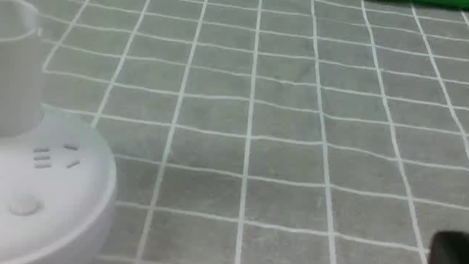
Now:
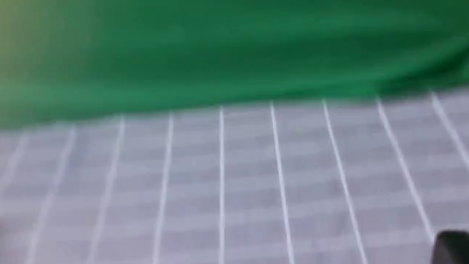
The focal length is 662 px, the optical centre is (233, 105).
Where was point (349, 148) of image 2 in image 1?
[327, 22]
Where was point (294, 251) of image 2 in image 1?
[258, 77]
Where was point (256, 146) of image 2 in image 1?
[240, 1]
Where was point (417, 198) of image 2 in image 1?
[380, 69]
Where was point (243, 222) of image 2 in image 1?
[215, 47]
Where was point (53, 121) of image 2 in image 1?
out of view
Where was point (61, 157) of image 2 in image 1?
out of view
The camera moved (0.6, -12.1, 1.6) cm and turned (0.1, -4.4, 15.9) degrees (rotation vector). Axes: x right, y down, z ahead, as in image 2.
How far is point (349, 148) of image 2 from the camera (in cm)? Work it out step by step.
In image 1: (327, 22)
Lens distortion: small
With the camera's turn undone = (327, 22) rotated by (-0.1, 4.4, -15.9) degrees = (352, -8)
Shift in y = -8 - 148 = -156 px
Pixels from centre = -8 - 105 = -113 px
Depth = (focal length · move down - pixels from centre · move ahead) / shift = (662 · (-12.1) - (-113) · 1.6) / (-156) = (-8010.2 - (-180.8)) / (-156) = -7829.4 / (-156) = 50.2 cm
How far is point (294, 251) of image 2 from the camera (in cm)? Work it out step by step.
In image 1: (258, 77)
Lens distortion: small
With the camera's turn undone = (258, 77) rotated by (-0.1, 4.4, -15.9) degrees = (300, 65)
Shift in y = 65 - 251 = -186 px
Pixels from centre = 65 - 105 = -40 px
Depth = (focal length · move down - pixels from centre · move ahead) / shift = (662 · (-12.1) - (-40) · 1.6) / (-186) = (-8010.2 - (-64)) / (-186) = -7946.2 / (-186) = 42.7 cm
